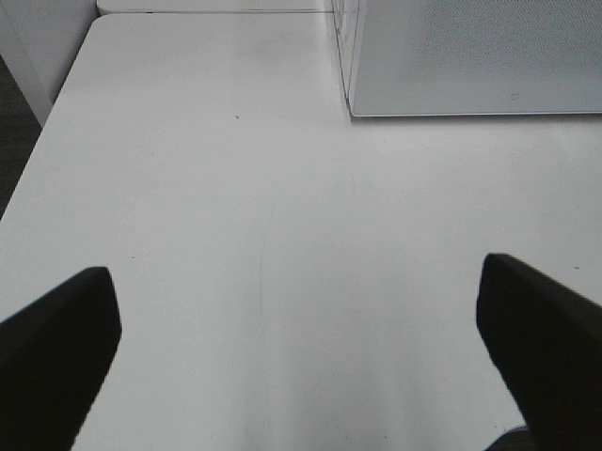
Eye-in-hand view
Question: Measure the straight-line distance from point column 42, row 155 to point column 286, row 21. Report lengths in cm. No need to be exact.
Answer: 38 cm.

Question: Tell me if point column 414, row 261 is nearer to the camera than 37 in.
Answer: Yep.

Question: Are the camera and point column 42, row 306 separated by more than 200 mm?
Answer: Nope.

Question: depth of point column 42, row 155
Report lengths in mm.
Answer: 499 mm.

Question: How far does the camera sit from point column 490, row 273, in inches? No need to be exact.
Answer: 5 in.

